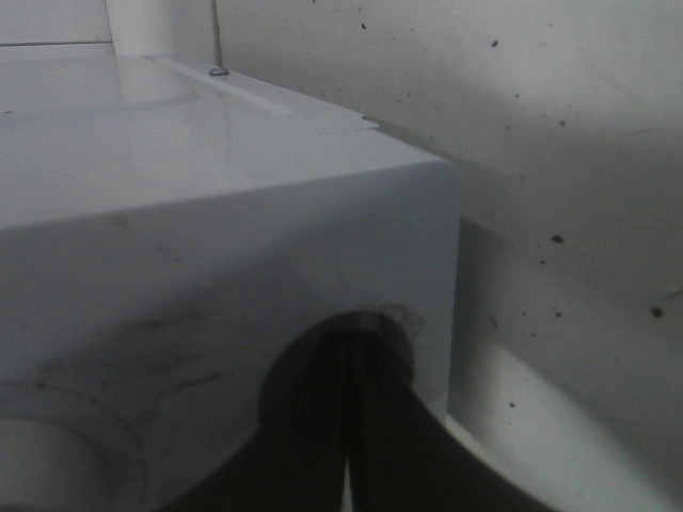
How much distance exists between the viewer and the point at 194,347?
3.54 inches

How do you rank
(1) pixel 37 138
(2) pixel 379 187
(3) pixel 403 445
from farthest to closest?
(1) pixel 37 138 > (2) pixel 379 187 > (3) pixel 403 445

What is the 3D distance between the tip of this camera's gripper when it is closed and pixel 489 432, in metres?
0.050

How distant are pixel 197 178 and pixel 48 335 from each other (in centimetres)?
3.3

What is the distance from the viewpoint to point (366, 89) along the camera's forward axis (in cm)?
17.4

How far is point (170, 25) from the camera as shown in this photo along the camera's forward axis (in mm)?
432

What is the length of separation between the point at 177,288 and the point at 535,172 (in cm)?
7.5

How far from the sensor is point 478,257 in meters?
0.134

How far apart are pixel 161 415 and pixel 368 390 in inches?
1.39

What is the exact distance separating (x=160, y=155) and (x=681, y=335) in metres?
0.100

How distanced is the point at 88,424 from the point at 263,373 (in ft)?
0.095

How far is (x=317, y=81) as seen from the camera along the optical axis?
21.0 centimetres

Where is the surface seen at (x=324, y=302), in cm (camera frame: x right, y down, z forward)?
(-0.3, 1.2, 9.9)

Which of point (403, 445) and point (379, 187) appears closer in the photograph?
point (403, 445)

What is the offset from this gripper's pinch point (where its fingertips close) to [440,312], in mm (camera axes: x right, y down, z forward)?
(21, -15, -8)

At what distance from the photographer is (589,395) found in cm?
10.9

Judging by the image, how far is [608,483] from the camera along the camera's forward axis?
4.27 inches

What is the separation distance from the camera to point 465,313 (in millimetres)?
143

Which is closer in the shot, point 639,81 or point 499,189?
point 639,81

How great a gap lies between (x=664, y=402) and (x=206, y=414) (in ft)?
0.263

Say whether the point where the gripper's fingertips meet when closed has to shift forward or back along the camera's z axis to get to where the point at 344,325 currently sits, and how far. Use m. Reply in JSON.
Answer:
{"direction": "back", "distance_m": 0.018}

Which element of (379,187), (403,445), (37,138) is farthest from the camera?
(37,138)

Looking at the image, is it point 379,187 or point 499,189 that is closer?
point 379,187

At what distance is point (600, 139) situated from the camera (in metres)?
0.097

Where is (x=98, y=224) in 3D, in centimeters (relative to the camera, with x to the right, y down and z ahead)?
(-3.5, -0.2, 7.8)

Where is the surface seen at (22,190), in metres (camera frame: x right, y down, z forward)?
(-0.051, -0.007, 0.087)

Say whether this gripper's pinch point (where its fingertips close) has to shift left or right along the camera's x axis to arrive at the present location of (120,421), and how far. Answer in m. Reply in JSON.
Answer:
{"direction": "left", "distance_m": 0.036}
